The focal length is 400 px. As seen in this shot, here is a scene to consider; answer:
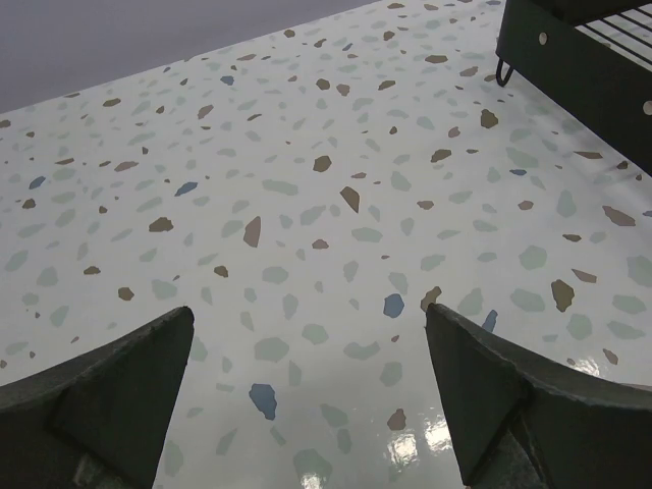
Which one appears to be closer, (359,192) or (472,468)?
(472,468)

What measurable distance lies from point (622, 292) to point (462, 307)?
89 millimetres

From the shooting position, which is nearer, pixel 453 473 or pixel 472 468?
pixel 472 468

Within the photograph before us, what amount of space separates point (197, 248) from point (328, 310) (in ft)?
0.351

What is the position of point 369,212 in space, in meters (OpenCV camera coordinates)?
(0.026, -0.025, 0.277)

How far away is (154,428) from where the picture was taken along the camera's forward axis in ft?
0.376

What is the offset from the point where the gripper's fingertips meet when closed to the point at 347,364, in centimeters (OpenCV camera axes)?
(1.7, 3.9, 6.7)

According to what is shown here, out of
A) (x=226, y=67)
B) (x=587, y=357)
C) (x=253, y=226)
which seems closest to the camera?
(x=587, y=357)

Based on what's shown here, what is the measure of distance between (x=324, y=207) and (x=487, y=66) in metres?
0.219

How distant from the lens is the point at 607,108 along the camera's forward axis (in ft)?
0.812

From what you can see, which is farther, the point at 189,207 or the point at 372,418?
the point at 189,207

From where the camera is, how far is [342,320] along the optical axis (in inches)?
9.09

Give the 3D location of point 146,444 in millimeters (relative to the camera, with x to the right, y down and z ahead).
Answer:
(-52, 55, 109)

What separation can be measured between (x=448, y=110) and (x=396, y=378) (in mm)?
231

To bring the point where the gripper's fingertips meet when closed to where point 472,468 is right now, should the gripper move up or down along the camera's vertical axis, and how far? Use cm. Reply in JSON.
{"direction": "down", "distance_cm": 3.5}

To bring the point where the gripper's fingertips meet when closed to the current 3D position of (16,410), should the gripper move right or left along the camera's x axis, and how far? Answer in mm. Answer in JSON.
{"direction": "left", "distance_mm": 45}

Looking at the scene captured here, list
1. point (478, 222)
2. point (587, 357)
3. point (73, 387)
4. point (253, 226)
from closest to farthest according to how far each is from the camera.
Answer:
point (73, 387), point (587, 357), point (478, 222), point (253, 226)

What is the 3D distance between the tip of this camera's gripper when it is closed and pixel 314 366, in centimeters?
8.0

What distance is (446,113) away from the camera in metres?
0.331

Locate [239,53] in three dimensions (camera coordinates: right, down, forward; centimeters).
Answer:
(-10.2, -21.4, 43.5)

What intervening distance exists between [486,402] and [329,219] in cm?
19.5

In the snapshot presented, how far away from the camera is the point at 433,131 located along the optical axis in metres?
0.319

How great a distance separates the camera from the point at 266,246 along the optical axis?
0.270m

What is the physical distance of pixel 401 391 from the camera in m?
0.203

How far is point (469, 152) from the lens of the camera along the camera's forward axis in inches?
11.82

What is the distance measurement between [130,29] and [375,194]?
1.162 feet

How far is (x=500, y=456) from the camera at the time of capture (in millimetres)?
89
